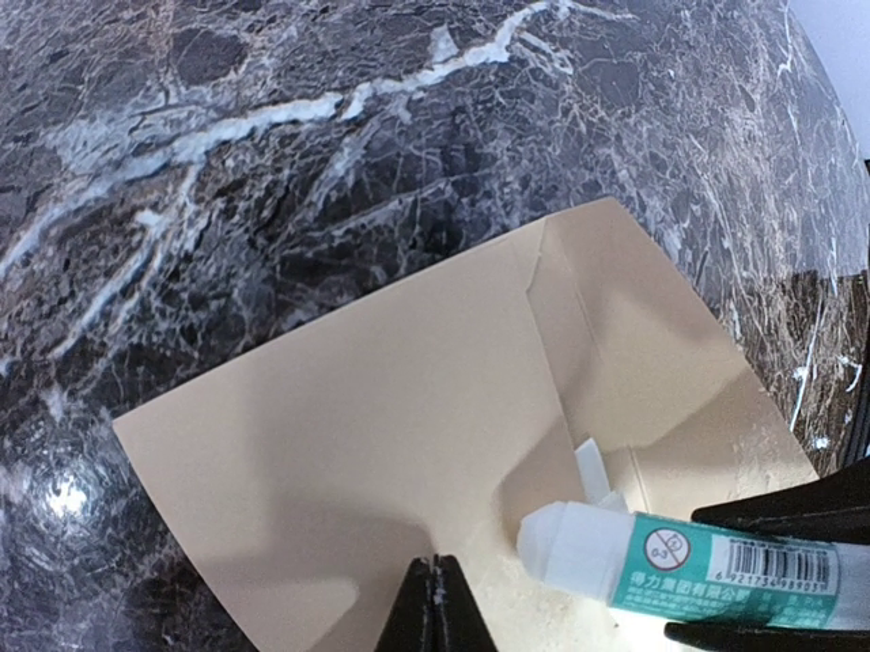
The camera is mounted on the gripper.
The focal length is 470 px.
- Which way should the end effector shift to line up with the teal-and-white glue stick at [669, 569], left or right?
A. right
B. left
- A
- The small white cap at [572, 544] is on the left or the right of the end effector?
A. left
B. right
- B
